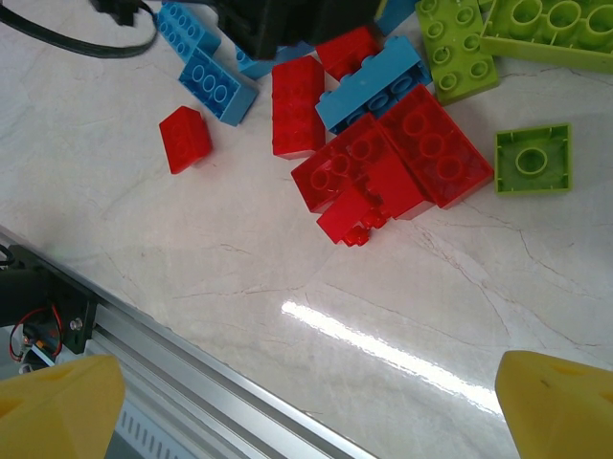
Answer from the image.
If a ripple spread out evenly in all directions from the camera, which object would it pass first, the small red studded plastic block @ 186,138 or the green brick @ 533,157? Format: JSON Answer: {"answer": "the green brick"}
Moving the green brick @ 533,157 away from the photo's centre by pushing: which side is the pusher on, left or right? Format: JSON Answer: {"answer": "left"}
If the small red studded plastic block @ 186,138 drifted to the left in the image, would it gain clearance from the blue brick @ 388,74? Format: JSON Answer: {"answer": "yes"}
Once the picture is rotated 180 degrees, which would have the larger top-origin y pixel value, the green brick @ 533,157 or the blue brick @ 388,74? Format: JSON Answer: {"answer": "the blue brick"}
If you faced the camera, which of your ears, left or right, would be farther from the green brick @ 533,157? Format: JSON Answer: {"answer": "right"}
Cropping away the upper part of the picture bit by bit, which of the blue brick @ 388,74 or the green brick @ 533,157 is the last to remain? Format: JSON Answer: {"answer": "the green brick"}
